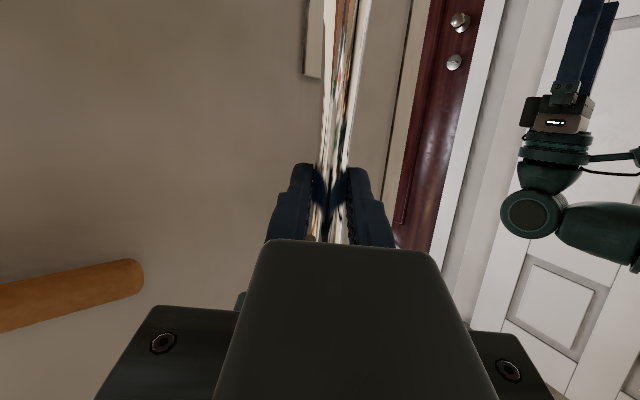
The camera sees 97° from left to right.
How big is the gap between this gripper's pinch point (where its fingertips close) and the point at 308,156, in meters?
0.171

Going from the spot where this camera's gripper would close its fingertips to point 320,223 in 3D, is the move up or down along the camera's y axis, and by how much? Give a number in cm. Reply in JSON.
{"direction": "down", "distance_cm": 2.6}

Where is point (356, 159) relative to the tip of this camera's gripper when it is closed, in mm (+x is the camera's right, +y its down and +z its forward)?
(45, -43, 225)

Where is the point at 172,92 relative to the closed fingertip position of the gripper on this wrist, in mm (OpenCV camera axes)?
(-122, -72, 56)

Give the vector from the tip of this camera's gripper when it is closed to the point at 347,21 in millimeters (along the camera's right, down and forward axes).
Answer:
(7, -71, -34)

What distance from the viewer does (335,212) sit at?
154mm

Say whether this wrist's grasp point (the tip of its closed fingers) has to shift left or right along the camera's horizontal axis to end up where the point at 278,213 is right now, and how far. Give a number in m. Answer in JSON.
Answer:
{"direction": "left", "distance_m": 0.022}

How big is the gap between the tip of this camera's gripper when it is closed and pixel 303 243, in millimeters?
120

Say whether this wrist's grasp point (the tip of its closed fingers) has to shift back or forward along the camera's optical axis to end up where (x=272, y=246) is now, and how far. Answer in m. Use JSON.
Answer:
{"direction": "back", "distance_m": 0.119}

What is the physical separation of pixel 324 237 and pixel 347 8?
11.3 cm

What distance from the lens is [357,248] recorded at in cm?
5.0

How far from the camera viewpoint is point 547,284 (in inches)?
34.19

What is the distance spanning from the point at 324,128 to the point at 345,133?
0.011 meters

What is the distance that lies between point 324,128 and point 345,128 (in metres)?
0.011

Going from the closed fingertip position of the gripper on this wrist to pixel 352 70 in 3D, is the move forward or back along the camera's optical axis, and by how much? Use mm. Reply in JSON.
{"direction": "back", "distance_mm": 27}

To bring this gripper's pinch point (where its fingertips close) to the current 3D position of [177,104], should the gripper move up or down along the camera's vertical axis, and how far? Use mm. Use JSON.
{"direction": "up", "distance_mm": 64}

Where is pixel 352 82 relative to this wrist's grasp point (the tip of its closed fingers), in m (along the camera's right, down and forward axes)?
(0.011, -0.046, -0.026)

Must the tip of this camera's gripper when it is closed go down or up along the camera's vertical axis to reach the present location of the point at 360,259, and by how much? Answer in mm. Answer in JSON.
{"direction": "down", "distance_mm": 23}

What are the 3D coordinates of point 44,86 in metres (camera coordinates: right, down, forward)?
(-0.172, -0.071, 0.177)

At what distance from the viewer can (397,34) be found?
0.380m
